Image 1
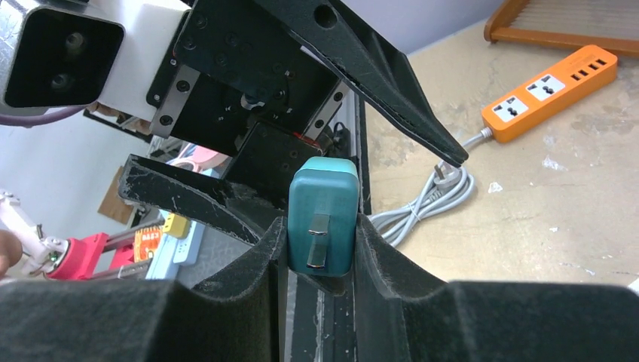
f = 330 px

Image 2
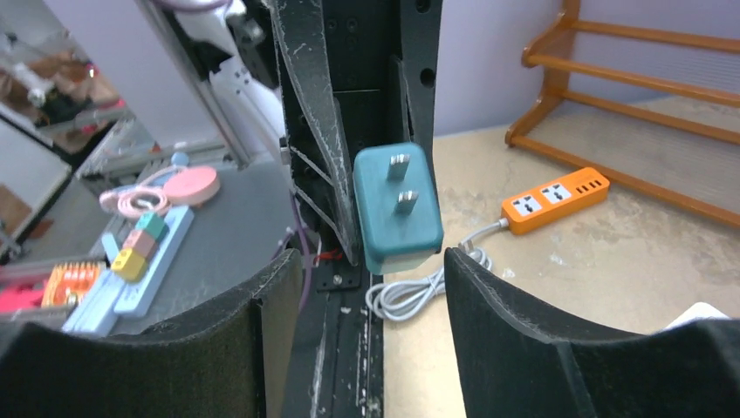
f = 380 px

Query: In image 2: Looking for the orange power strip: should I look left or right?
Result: Right
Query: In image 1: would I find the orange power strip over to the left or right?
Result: Right
